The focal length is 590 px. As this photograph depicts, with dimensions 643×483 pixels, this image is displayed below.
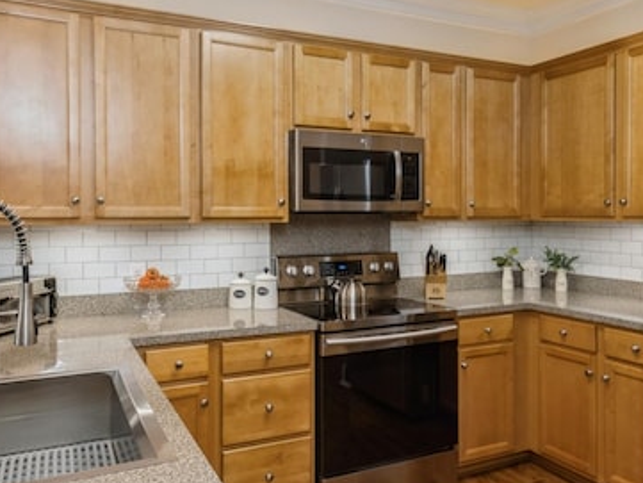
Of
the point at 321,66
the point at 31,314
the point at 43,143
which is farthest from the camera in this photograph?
the point at 321,66

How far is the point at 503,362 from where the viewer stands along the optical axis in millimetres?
3205

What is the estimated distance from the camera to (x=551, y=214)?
346 centimetres

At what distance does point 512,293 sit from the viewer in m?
3.60

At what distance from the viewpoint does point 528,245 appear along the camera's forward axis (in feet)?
13.0

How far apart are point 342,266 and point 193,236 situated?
2.73ft

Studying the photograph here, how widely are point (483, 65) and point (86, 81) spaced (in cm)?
217

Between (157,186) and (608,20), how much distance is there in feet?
9.14

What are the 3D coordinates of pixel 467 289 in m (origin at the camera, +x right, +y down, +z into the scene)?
(0.95, 0.31, 3.76)

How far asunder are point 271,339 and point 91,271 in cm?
96

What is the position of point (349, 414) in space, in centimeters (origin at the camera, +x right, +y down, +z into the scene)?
(14, 80, 273)

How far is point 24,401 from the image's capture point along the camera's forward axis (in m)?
1.74

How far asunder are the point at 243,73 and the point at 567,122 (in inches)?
74.1

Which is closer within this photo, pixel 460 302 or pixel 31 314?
pixel 31 314

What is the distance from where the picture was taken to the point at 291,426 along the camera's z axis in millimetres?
2680

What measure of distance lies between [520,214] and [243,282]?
5.79 ft

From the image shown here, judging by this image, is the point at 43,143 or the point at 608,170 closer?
the point at 43,143

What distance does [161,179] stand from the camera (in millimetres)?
2688

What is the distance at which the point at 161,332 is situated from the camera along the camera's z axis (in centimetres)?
245

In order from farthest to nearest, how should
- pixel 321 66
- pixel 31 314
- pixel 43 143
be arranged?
pixel 321 66 > pixel 43 143 > pixel 31 314

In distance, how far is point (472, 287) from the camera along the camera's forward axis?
3798 mm

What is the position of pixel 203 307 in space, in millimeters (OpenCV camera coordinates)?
(-603, 338, 3076)
